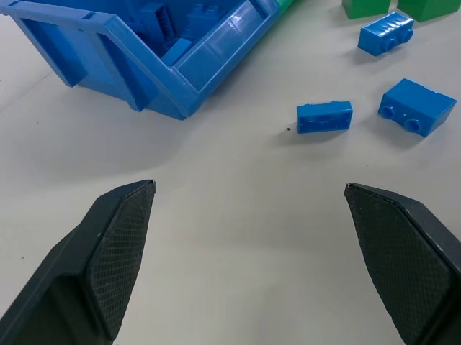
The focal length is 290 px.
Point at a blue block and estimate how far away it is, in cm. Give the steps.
Pixel: (416, 107)
Edges: (384, 95), (445, 120)
Span in the image = √((445 - 384)² + (120 - 95)²) = 66 px
Real span ≈ 3.6 cm
Depth = focal length · real span / span in the image = 290 · 3.6 / 66 = 15.8 cm
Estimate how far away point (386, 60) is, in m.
0.209
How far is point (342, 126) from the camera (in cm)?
17.6
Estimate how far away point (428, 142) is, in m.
0.158
